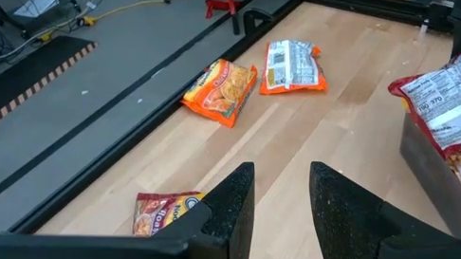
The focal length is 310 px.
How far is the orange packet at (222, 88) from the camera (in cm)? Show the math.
Physical span ≈ 9.4 cm
Opposite edges: (200, 77), (246, 100)
Span in the image = sqrt((246 - 200)^2 + (100 - 77)^2) = 51 px
Distance = focal length * physical span / span in the image = 310 * 9.4 / 51 = 57.1 cm
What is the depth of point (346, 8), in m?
0.765
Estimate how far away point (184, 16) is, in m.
2.589
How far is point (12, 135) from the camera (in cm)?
183.1
